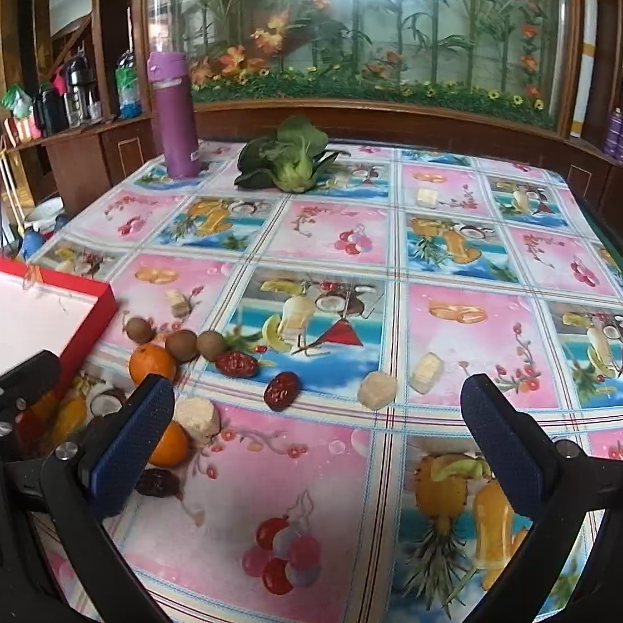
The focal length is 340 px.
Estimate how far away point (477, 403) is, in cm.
9.5
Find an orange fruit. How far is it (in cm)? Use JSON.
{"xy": [172, 448], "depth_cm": 16.9}
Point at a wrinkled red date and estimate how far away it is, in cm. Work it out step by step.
Position in the image: (283, 388)
Opposite edges: (267, 405), (297, 375)
Size in pixels = √((297 − 267)² + (405 − 375)²) = 42 px
Actual size ≈ 2.7 cm
Depth = focal length × actual size ÷ size in pixels = 340 × 2.7 ÷ 42 = 21.9 cm
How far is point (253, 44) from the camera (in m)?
1.105
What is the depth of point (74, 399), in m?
0.202
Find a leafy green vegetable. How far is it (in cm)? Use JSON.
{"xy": [289, 160], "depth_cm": 43.5}
